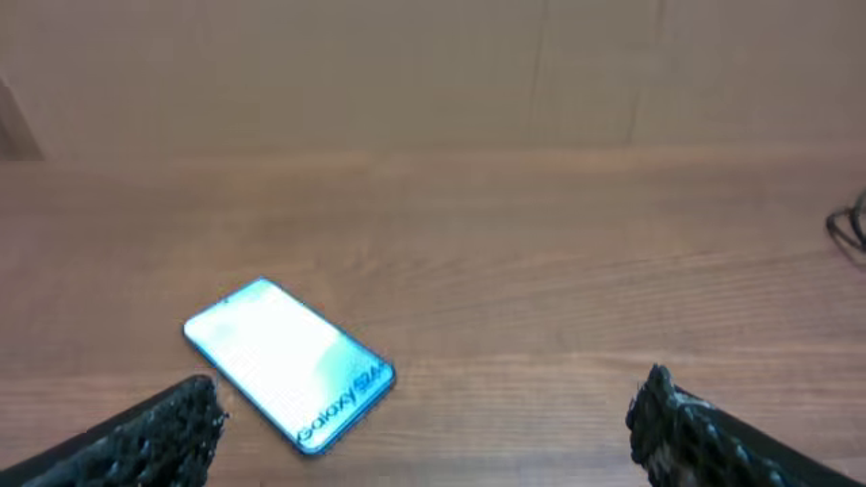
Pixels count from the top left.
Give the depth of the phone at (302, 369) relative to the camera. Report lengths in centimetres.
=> about 29.0 centimetres
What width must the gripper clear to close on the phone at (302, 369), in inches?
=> about 2.9 inches
